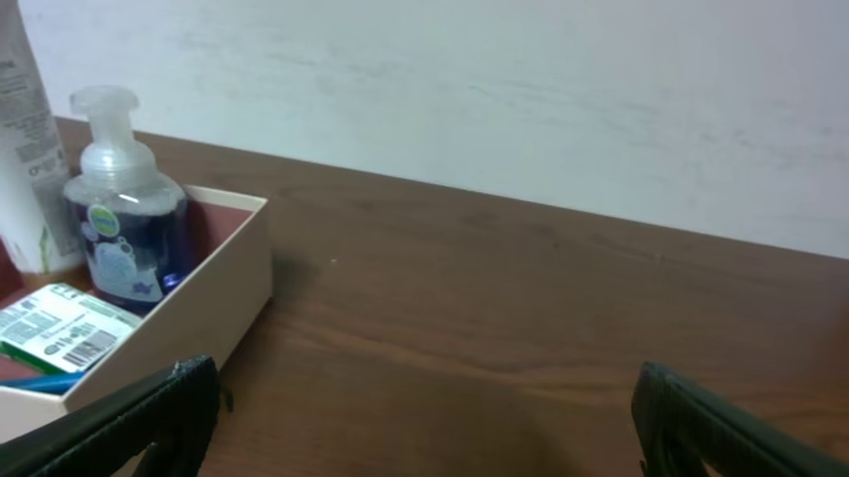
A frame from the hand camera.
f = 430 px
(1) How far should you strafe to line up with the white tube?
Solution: My estimate is 27.3 centimeters to the left.
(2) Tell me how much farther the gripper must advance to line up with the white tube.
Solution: Around 20.2 centimeters to go.
